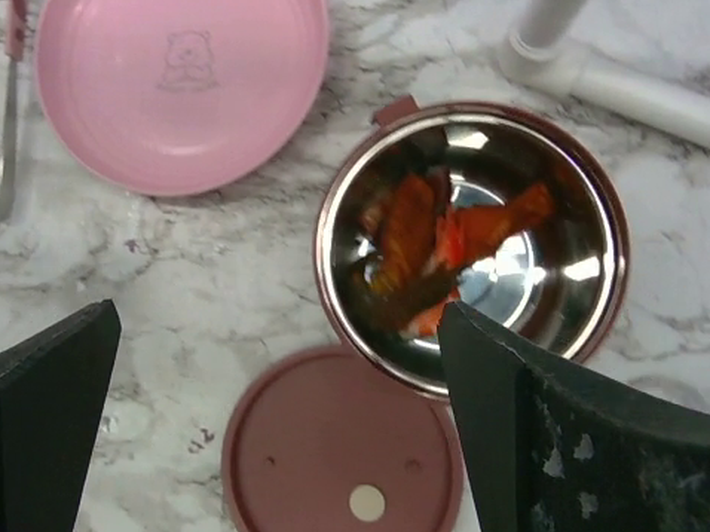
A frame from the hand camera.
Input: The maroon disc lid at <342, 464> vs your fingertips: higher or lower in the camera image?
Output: Lower.
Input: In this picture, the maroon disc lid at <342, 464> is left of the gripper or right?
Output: Right.
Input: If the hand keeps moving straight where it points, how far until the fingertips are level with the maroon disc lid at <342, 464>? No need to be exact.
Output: 4 cm.
